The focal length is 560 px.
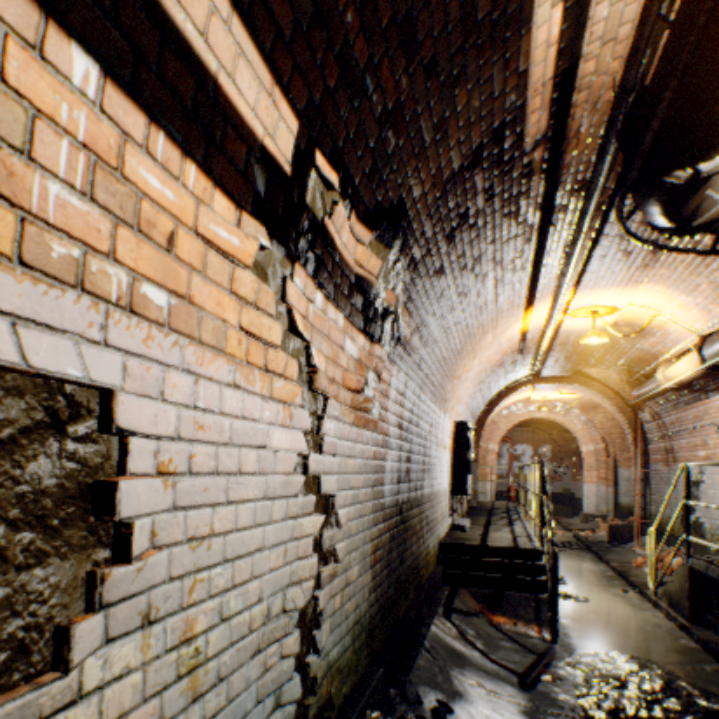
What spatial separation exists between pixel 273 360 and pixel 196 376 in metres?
0.52

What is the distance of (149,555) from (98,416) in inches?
14.3

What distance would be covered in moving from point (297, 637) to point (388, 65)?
2484mm

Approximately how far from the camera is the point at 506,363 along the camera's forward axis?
1314 cm

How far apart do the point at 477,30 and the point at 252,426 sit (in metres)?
2.42

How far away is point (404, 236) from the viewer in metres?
3.60

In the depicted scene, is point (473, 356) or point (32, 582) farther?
point (473, 356)

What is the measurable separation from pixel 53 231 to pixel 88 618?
0.75 meters

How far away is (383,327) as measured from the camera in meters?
3.70

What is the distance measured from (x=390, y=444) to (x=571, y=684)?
2947mm

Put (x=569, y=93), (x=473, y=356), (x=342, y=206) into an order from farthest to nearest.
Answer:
1. (x=473, y=356)
2. (x=569, y=93)
3. (x=342, y=206)

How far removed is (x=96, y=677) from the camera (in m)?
1.06

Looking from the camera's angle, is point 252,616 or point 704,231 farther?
point 704,231

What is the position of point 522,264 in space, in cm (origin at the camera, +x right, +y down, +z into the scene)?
(190, -108, 718)

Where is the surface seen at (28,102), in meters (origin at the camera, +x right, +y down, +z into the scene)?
(-0.58, -0.44, 0.98)

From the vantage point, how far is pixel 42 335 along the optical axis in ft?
3.20

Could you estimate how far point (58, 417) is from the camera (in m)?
1.00

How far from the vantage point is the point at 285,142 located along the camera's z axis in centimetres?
204

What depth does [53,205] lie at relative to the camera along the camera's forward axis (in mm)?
1024

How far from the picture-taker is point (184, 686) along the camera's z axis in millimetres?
1385

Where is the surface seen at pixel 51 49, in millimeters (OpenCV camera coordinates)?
(-560, -550, 1031)

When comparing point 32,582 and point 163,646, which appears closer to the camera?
point 32,582

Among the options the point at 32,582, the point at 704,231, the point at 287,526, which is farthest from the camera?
the point at 704,231
